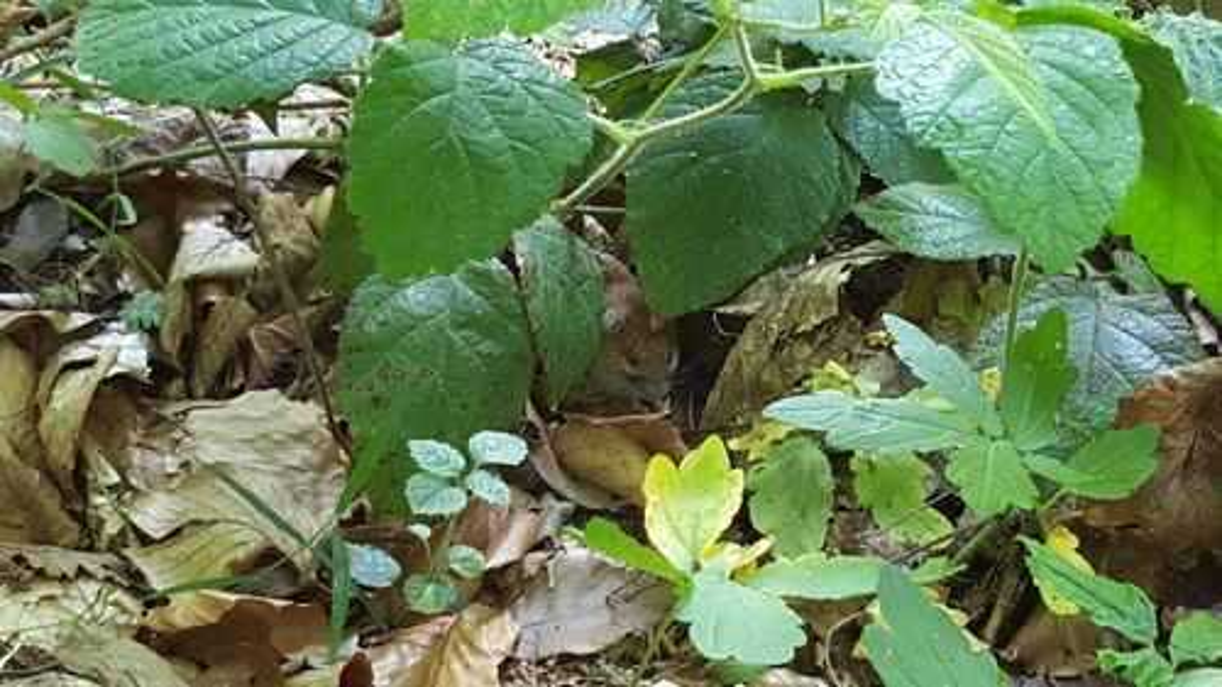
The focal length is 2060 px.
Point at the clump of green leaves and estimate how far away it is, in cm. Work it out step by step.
Pixel: (986, 421)
Edge pixels: (771, 407), (1152, 451)
Span in the image = √((1152 - 771)² + (451 - 407)²) = 384 px
Physical span ≈ 10.4 cm
Distance = focal length · physical span / span in the image = 2060 · 10.4 / 384 = 55.8 cm
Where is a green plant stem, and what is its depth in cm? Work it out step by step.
Pixel: (274, 272)
Edge pixels: (204, 111), (343, 443)
Span in the image = √((343 - 204)² + (443 - 111)²) = 360 px
Physical span ≈ 11.2 cm
Distance = focal length · physical span / span in the image = 2060 · 11.2 / 360 = 64.1 cm
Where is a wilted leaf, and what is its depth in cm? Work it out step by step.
Pixel: (585, 605)
Edge pixels: (516, 617), (670, 587)
Span in the image = √((670 - 516)² + (617 - 587)²) = 157 px
Physical span ≈ 4.6 cm
Distance = focal length · physical span / span in the image = 2060 · 4.6 / 157 = 60.4 cm
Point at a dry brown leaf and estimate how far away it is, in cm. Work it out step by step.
Pixel: (785, 341)
Edge pixels: (709, 426), (871, 243)
Span in the image = √((871 - 709)² + (426 - 243)²) = 244 px
Physical span ≈ 8.0 cm
Distance = focal length · physical span / span in the image = 2060 · 8.0 / 244 = 67.5 cm
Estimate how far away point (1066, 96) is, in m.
0.512
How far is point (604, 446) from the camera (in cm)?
64.4
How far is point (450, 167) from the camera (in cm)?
53.7
